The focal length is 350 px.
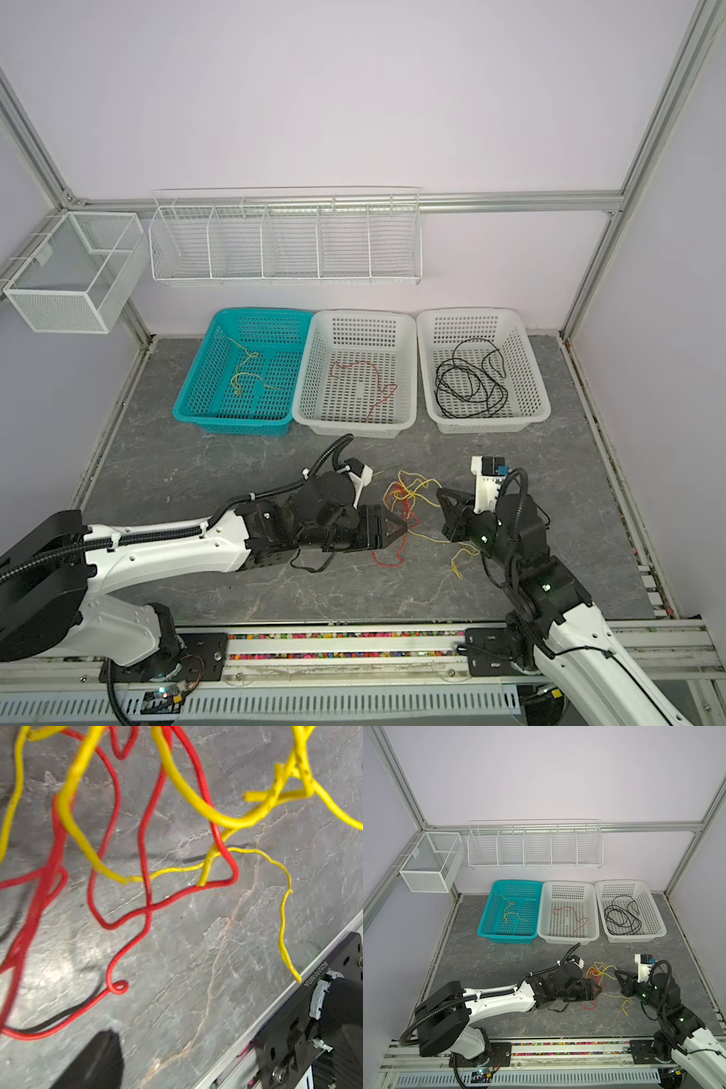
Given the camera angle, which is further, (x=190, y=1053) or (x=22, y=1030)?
(x=190, y=1053)

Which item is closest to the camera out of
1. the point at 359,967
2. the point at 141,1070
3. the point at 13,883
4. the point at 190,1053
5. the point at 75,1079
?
the point at 75,1079

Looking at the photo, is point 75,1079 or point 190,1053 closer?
point 75,1079

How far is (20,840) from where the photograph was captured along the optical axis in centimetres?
16.3

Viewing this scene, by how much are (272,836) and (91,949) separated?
0.550ft

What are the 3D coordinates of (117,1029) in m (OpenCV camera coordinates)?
(-0.034, 0.061, 0.210)

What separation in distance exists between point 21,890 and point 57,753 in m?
0.06

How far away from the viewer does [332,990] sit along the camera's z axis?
331 millimetres

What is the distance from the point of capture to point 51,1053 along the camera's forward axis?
0.616ft

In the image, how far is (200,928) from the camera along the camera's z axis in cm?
24.1

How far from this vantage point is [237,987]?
274 mm

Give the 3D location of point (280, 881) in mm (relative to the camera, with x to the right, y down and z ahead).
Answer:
(87, -21, 294)

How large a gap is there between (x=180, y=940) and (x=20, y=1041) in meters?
0.10

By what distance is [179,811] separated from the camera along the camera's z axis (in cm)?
21.6

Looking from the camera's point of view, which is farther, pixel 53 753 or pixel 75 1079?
pixel 53 753

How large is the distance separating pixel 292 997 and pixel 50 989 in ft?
0.73

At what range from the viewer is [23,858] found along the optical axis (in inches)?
6.48

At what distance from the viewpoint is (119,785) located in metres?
0.19

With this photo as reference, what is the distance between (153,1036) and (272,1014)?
4.98 inches

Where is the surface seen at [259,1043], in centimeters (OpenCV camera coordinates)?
(6.6, 10.2, 29.6)

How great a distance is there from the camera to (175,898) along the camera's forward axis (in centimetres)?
22.2

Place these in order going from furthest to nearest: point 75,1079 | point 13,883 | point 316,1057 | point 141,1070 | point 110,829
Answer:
point 316,1057 → point 141,1070 → point 110,829 → point 13,883 → point 75,1079

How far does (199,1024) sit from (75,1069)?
6.87 inches
